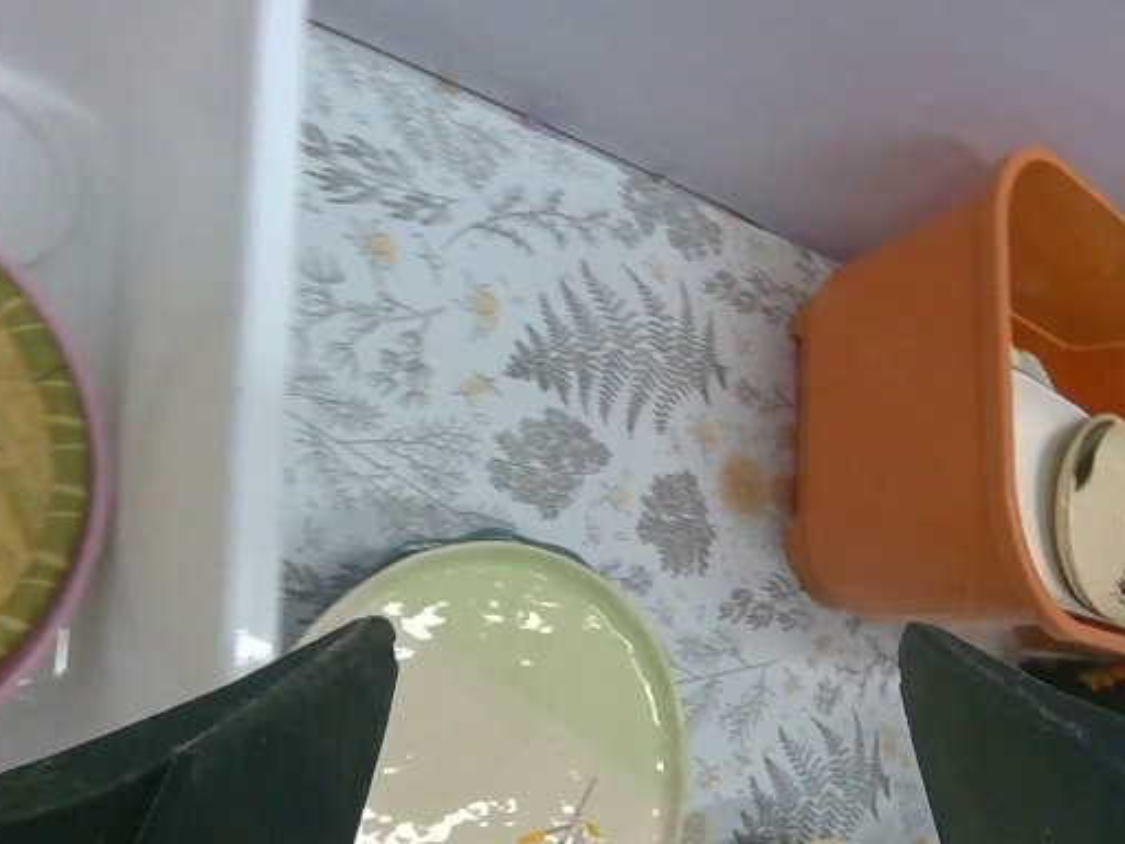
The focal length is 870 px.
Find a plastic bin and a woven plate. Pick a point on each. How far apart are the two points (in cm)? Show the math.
Plastic bin: at (901, 528), depth ~ 46.6 cm
Woven plate: at (27, 429), depth ~ 25.9 cm
Offset in the image plane ~ 32.6 cm
Depth offset = 46.6 - 25.9 = 20.7 cm
Distance = sqrt(offset in the image plane**2 + depth offset**2) = sqrt(32.6**2 + 20.7**2) = 38.6 cm
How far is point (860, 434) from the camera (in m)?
0.498
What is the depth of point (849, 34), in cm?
41.8
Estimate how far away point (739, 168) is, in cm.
52.9
